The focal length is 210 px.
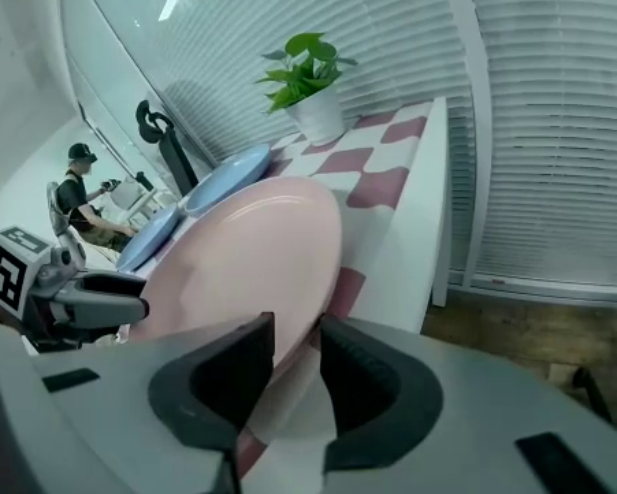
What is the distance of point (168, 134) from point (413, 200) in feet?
2.873

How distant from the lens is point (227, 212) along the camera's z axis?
0.252 metres

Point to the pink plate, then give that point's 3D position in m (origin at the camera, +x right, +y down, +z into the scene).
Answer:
[238,274], at (-0.072, 0.030, 0.210)

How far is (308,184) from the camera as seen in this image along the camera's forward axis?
0.192m

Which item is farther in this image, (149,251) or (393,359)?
(149,251)

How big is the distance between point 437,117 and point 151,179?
8.071 ft

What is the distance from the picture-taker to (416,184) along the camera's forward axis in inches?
7.65

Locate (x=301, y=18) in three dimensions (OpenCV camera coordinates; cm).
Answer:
(-0.6, -47.8, 27.8)

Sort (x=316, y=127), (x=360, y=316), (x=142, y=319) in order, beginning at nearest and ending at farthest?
(x=360, y=316) → (x=142, y=319) → (x=316, y=127)

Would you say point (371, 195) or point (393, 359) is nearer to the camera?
point (393, 359)

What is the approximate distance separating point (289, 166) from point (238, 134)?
48.0 cm

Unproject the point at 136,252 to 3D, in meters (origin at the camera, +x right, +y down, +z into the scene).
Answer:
(-0.508, 0.034, 0.504)

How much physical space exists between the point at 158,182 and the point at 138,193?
79.7cm

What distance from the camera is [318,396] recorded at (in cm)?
11.9

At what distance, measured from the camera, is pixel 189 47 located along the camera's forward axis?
0.418 metres

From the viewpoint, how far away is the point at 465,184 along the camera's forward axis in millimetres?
430

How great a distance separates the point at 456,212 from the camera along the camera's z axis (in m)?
0.511

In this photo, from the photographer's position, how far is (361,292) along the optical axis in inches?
6.05
